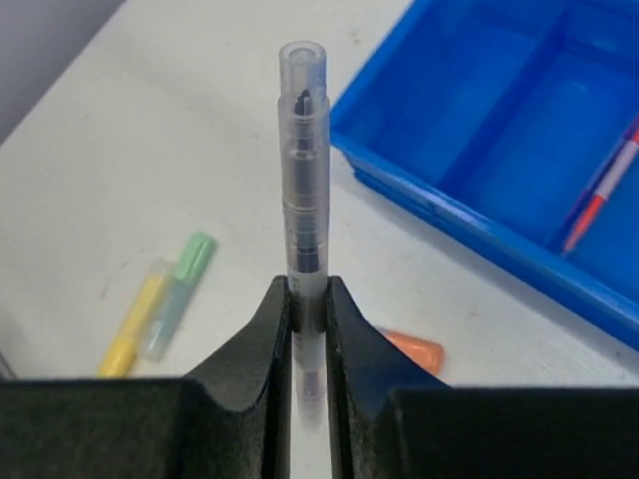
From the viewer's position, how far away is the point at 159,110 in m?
0.557

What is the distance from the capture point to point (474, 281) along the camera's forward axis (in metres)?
0.405

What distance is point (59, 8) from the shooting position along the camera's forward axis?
0.623m

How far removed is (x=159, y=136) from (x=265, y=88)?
4.81 inches

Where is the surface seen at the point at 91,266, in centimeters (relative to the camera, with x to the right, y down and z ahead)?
(-22.4, 2.6, 52.3)

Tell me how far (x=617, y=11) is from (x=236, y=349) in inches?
15.30

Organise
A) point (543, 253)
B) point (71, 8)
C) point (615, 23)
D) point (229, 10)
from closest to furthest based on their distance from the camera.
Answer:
1. point (543, 253)
2. point (615, 23)
3. point (229, 10)
4. point (71, 8)

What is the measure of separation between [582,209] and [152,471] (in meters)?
0.410

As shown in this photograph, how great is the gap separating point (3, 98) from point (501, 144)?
582 mm

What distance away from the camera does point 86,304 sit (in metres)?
0.511

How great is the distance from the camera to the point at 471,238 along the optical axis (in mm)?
393

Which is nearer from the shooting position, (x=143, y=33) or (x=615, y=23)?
(x=615, y=23)

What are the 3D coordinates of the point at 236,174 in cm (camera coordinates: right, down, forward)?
(-7.8, -6.2, 50.2)

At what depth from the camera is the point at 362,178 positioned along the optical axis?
0.444 meters

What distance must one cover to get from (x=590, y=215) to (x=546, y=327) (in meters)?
0.086

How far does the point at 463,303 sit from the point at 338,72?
24.5 cm

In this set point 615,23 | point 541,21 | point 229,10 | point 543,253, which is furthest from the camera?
point 229,10

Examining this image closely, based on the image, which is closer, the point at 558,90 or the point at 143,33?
the point at 558,90

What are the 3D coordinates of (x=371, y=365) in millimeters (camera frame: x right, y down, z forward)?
(8, 20, 84)

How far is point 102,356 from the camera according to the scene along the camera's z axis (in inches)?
19.20

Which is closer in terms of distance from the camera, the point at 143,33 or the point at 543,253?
the point at 543,253

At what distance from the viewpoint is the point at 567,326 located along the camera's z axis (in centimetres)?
37.5

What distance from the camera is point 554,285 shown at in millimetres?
363
